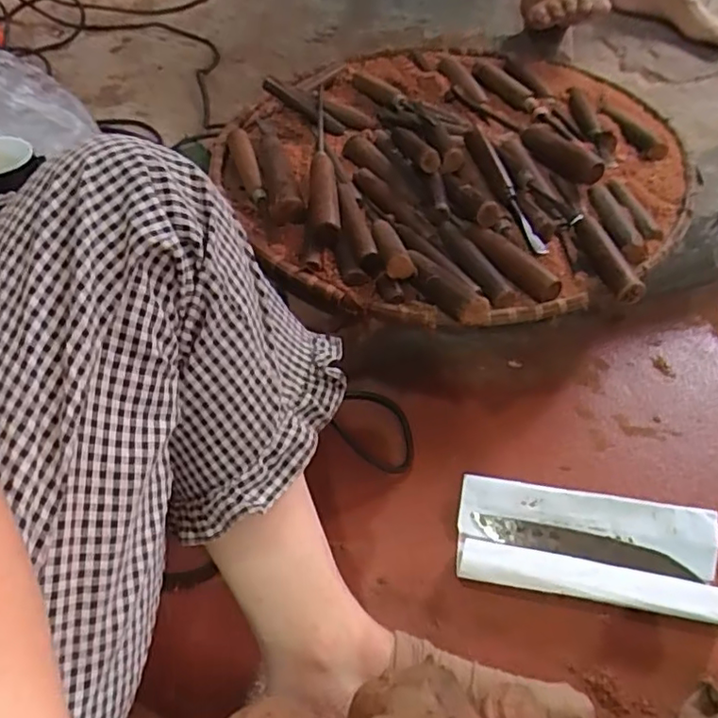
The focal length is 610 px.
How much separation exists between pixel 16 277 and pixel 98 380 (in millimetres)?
71

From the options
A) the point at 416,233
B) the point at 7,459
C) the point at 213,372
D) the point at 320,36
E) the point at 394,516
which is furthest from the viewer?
the point at 320,36

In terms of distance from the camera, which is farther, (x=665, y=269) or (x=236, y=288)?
(x=665, y=269)

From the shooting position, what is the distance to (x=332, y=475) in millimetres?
553

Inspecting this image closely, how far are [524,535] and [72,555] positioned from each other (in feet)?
1.186

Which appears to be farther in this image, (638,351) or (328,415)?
(638,351)

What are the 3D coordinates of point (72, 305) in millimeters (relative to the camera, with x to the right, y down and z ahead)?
(-151, -28, 317)

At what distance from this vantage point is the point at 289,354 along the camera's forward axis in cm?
43.8

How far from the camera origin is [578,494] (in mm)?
534

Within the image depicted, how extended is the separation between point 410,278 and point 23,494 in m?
0.359

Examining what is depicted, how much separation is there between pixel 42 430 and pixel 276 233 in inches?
13.66

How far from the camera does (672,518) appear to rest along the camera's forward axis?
1.683ft

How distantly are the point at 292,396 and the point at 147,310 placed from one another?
0.127 metres

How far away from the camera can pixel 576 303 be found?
0.547 m

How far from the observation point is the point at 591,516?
526 millimetres

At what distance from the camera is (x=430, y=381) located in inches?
24.57

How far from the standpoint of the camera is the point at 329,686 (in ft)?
1.337

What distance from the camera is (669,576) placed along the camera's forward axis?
490 mm

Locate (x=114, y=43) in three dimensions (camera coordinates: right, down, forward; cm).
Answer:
(-41.3, -53.3, 101.7)

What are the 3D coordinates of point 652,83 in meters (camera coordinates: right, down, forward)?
(0.475, -0.446, 0.979)

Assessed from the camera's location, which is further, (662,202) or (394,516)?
(662,202)

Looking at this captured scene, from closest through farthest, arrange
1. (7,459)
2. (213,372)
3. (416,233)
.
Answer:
(7,459), (213,372), (416,233)

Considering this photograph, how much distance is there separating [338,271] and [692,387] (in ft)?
1.258
